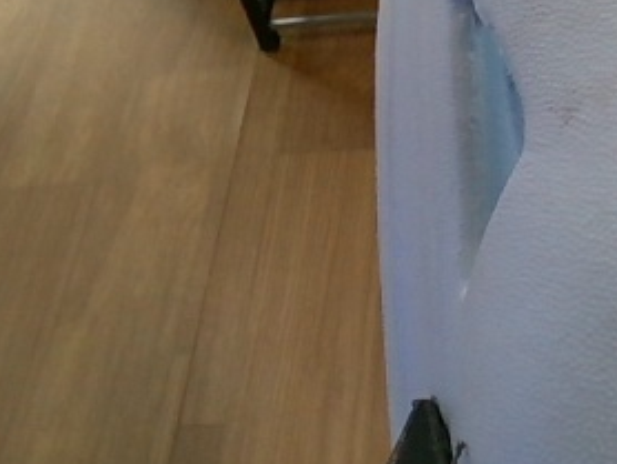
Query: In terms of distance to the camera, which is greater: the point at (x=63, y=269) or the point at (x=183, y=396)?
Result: point at (x=63, y=269)
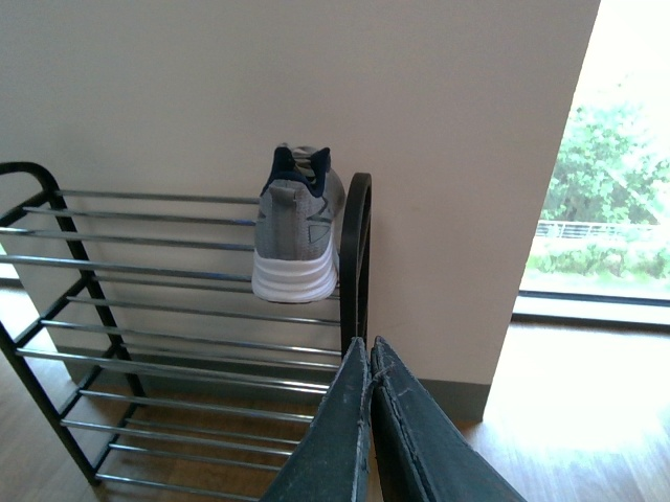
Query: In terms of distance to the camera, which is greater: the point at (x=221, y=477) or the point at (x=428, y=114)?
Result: point at (x=221, y=477)
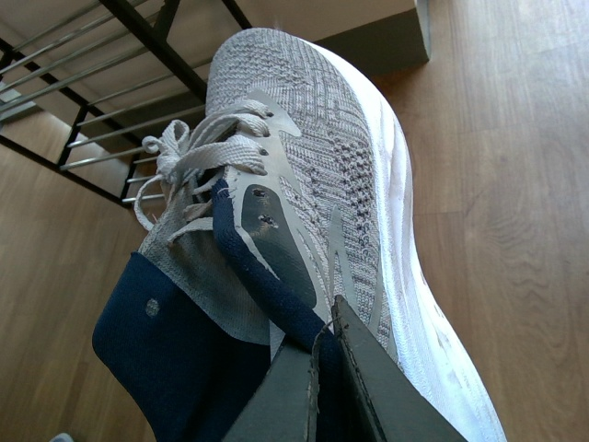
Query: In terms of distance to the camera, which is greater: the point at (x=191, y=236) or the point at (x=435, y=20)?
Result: point at (x=435, y=20)
